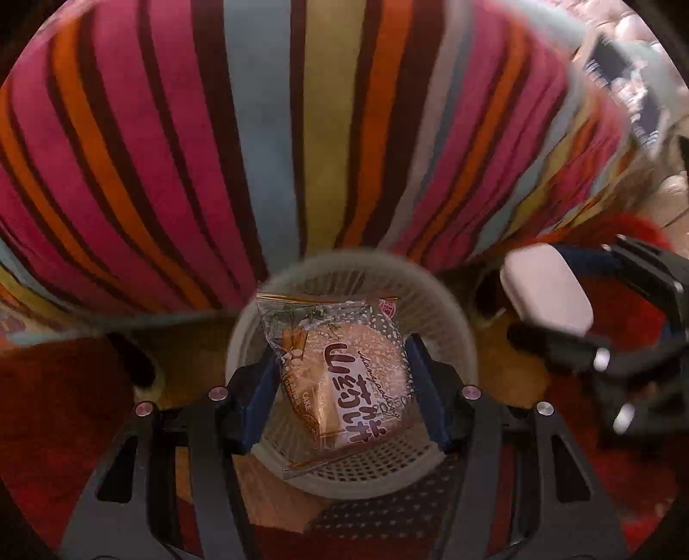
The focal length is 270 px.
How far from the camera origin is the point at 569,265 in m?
0.12

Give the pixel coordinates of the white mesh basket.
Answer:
(457, 319)

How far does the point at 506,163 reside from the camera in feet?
0.64

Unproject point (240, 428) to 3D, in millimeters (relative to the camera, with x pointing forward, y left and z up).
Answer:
(63, 30, -43)

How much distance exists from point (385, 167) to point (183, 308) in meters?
0.26

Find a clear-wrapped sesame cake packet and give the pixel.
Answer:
(345, 379)

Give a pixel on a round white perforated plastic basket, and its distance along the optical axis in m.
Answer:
(362, 470), 0.220 m

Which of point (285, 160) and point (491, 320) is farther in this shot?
point (491, 320)

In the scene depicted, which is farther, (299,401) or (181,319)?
(181,319)

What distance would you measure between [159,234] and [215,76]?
0.12 m

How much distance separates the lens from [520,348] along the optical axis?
96 mm

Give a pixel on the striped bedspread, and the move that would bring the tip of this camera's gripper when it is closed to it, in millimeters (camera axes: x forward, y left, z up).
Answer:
(267,129), offset (-5, 42, 117)

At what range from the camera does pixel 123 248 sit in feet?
0.48

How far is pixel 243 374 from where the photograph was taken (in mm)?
86

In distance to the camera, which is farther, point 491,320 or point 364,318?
point 491,320

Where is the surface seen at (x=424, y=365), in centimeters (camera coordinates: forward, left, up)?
(9.0, -2.9, -3.1)

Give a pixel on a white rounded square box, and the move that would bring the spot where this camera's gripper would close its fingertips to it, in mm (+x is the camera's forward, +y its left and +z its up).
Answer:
[547,293], offset (-30, -98, 28)

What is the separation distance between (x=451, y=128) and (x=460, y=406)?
170mm

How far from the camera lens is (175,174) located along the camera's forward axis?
0.12 metres

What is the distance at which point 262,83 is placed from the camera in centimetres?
10.0

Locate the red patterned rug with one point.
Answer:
[56,414]

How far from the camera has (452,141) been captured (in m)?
0.16

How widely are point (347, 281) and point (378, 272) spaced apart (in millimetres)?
40
